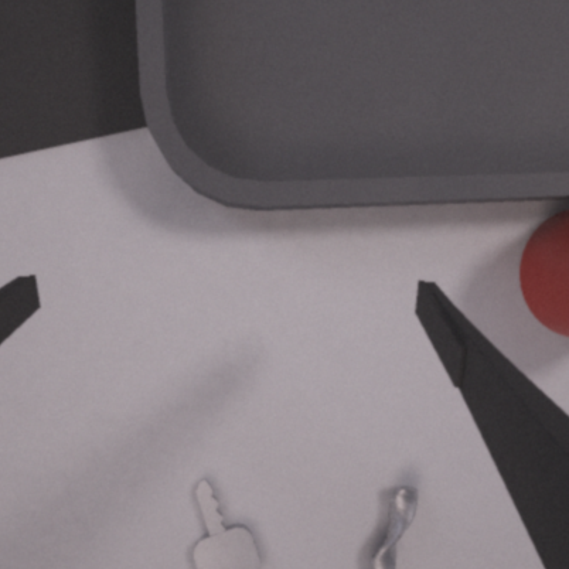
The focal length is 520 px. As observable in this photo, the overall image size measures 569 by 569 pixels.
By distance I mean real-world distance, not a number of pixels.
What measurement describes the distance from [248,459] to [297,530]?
3.1cm

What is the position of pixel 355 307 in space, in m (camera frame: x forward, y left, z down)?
(0.183, -0.025, 0.008)

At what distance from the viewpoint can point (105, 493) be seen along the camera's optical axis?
0.583ft

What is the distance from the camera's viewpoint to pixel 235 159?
171mm

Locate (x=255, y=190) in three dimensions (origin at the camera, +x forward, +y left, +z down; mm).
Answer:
(157, 9, -29)

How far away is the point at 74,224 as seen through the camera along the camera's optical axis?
17.0cm

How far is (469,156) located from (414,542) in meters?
0.139

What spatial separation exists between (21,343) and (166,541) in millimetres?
83

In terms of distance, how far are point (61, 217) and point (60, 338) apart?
0.133 feet

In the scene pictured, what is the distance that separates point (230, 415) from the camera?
181 mm

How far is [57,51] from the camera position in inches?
6.50

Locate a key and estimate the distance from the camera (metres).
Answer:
(224,549), 0.181 metres

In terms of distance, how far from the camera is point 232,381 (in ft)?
0.591

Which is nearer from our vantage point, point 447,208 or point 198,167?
point 198,167

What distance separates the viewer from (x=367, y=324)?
0.184 m

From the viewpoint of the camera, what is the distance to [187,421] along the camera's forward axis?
0.179 metres
